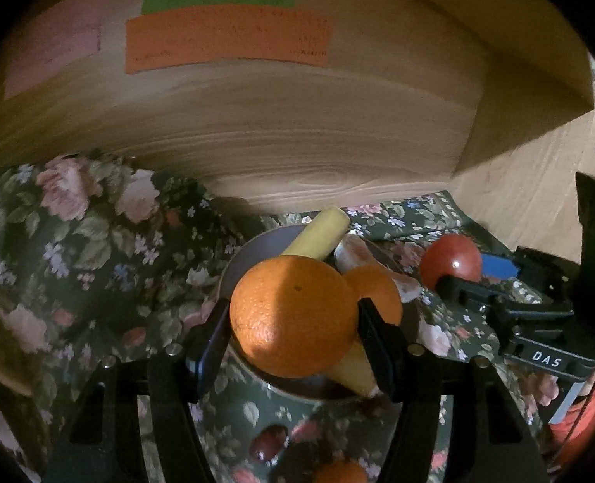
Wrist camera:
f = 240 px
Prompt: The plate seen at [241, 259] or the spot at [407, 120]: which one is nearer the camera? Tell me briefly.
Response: the plate seen at [241, 259]

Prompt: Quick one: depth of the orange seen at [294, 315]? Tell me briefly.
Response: I'd say 9.3 centimetres.

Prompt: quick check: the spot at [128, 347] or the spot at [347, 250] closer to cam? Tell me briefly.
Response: The spot at [128, 347] is nearer the lens.

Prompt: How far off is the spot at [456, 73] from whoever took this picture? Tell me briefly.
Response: It's roughly 23.1 centimetres from the lens.

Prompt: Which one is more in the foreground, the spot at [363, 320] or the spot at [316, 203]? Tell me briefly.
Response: The spot at [363, 320] is closest.

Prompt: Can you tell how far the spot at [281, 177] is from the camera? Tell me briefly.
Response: Depth: 28.2 centimetres.

